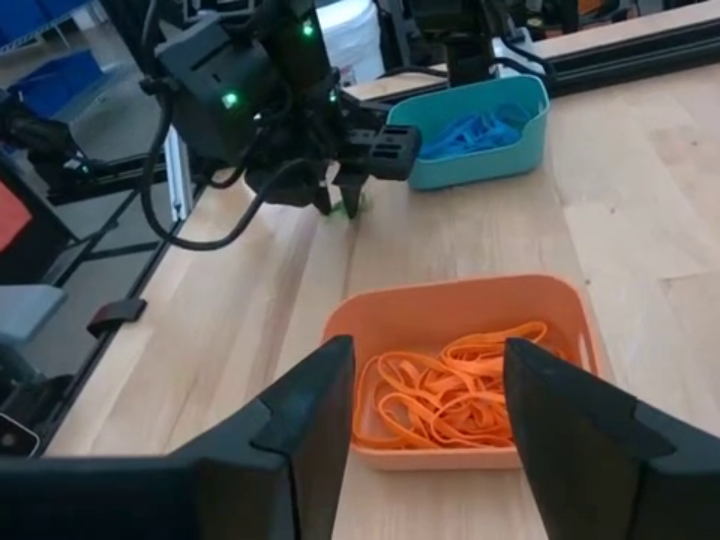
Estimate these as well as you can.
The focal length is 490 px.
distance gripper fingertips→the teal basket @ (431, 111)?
45 cm.
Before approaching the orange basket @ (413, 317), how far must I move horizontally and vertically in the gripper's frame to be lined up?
Right 1 cm / down 8 cm.
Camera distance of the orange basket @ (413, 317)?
32 cm.
